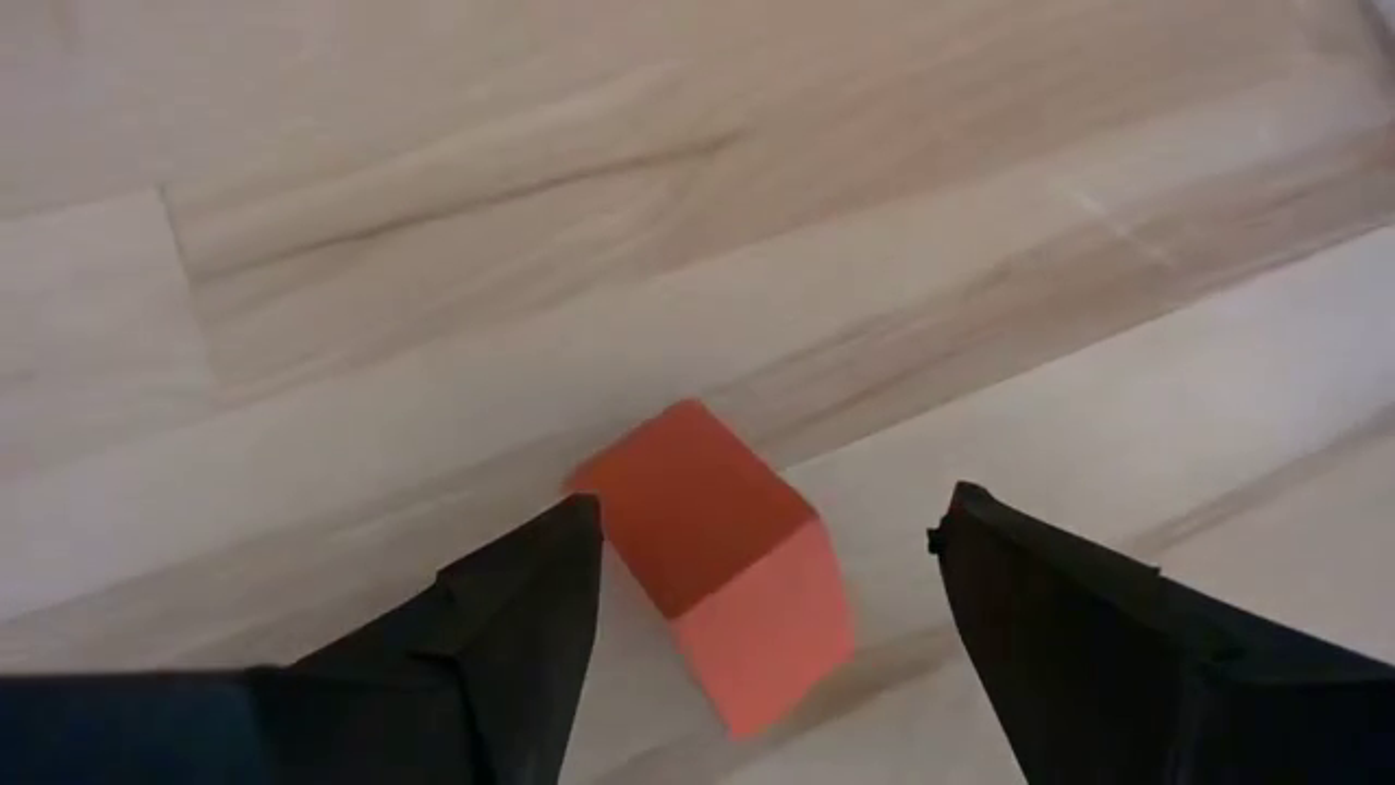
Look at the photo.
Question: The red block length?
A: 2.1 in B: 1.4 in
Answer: A

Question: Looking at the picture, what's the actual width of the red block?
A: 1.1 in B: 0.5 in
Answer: A

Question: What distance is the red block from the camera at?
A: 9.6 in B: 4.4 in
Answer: B

